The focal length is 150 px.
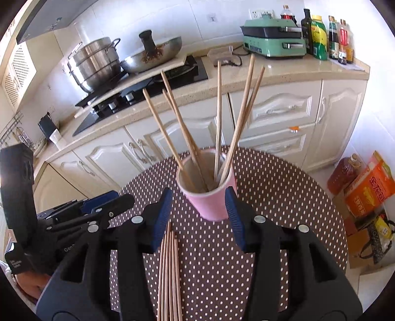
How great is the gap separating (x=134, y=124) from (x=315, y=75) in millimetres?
712

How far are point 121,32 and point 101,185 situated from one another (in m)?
1.033

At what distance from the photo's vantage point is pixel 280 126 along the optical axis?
1.860 feet

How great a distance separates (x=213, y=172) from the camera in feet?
0.788

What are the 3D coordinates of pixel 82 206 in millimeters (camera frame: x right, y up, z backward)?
(-145, -68, -139)

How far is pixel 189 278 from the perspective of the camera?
0.195m

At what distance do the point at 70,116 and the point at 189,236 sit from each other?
1559mm

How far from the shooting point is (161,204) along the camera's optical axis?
0.093 m

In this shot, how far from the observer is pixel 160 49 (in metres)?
0.483

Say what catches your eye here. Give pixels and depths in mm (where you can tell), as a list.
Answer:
- floor boxes (360, 248)
- pink cup (209, 202): 201 mm
- polka-dot table (284, 197): 247 mm

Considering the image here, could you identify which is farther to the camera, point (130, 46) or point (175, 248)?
point (130, 46)

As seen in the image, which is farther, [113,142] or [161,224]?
[113,142]

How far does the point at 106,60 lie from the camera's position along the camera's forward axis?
546mm

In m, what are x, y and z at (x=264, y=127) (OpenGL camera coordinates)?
(0.264, 0.100, -0.572)

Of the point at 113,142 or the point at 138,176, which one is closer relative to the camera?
the point at 138,176

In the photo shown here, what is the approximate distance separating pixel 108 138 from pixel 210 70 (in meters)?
0.526

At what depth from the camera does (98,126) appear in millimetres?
540

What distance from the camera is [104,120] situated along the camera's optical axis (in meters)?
0.560
